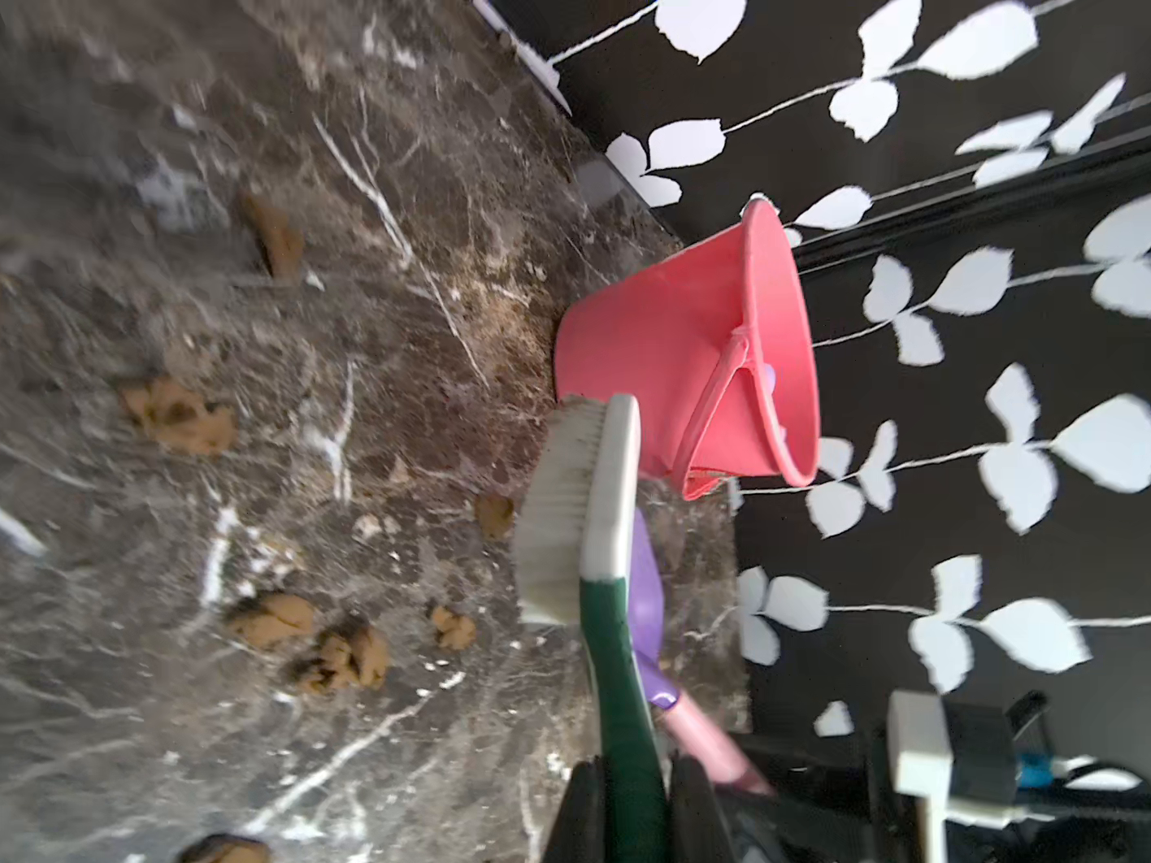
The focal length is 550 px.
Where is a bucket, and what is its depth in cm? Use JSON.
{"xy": [695, 336], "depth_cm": 36.7}
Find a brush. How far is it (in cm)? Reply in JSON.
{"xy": [575, 516], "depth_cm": 13.4}
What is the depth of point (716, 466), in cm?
40.9
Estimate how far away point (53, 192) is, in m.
0.196
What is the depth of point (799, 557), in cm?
84.0
